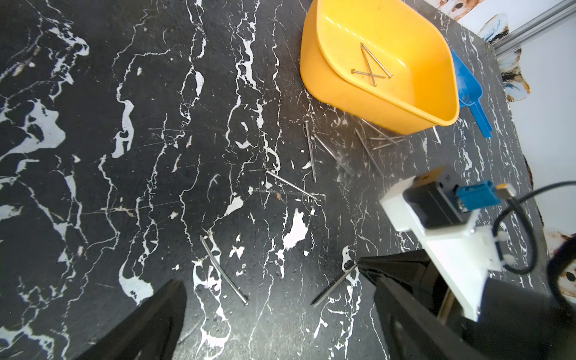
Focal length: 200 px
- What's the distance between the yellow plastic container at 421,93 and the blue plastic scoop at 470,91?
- 19.8 centimeters
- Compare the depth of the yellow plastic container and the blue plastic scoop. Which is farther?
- the blue plastic scoop
